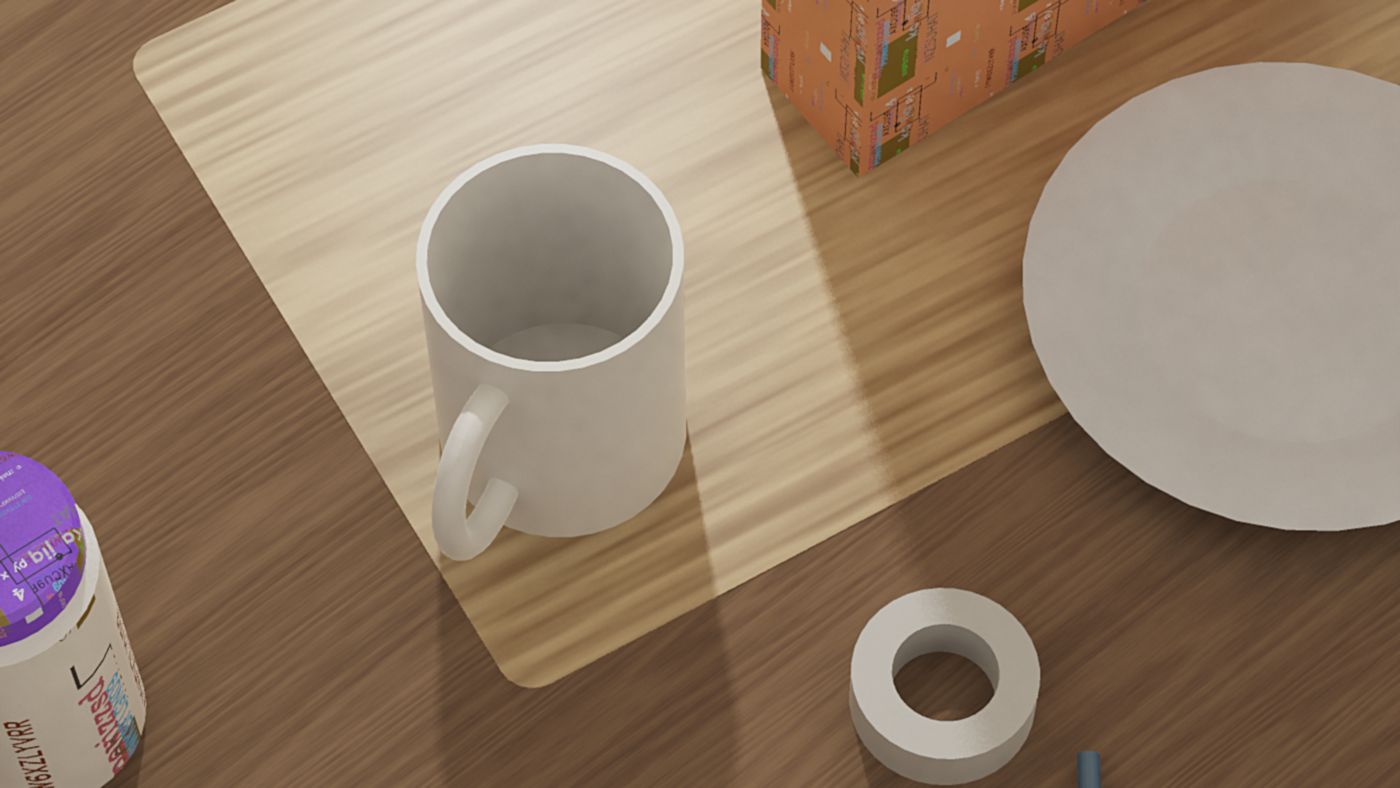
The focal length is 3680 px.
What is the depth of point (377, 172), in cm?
119.9
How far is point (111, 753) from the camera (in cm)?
107.6
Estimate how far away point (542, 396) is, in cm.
105.6
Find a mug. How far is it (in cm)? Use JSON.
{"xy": [552, 296], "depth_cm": 115.1}
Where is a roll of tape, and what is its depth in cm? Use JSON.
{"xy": [964, 636], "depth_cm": 110.0}
